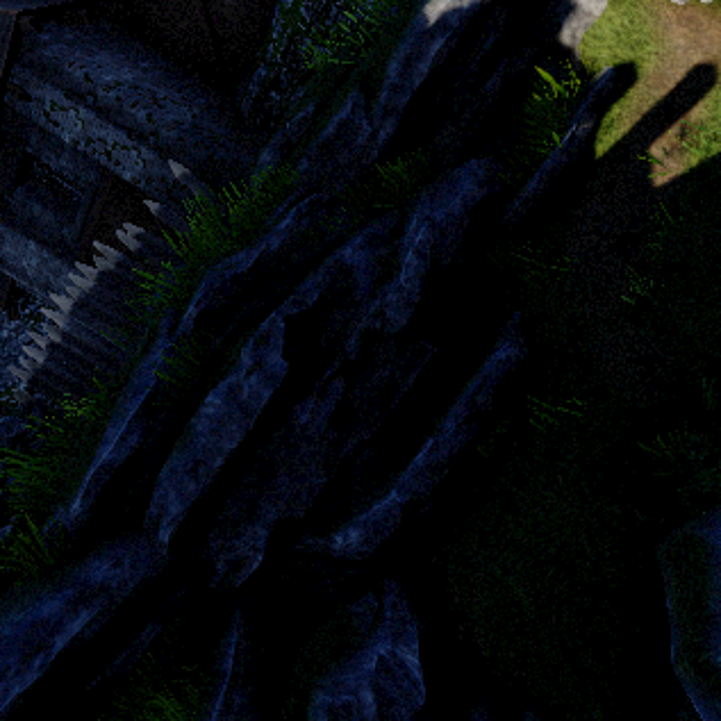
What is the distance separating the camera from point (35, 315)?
31.1 m

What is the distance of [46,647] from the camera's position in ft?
25.8

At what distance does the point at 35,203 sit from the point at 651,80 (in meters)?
13.7

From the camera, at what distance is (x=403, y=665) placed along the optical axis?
757 centimetres

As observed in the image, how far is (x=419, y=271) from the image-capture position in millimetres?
9101

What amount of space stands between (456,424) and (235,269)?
11.3 ft

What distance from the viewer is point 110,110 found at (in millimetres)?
15551

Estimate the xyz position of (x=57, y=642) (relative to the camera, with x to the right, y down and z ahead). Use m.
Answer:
(-3.21, 3.00, 7.89)

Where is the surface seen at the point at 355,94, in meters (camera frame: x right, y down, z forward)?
(-0.06, -3.92, 10.69)

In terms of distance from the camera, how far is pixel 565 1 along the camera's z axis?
10.1 meters

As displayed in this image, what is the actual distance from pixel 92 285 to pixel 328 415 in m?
5.90

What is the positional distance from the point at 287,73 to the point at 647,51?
29.3 ft

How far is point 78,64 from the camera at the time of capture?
15.3 metres

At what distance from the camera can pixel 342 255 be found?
9.28m

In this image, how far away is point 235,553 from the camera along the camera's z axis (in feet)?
28.5

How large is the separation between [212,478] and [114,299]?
5.45 m

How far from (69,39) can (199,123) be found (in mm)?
3226

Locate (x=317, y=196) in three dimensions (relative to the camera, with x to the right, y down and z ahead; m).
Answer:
(-0.59, -2.29, 10.16)
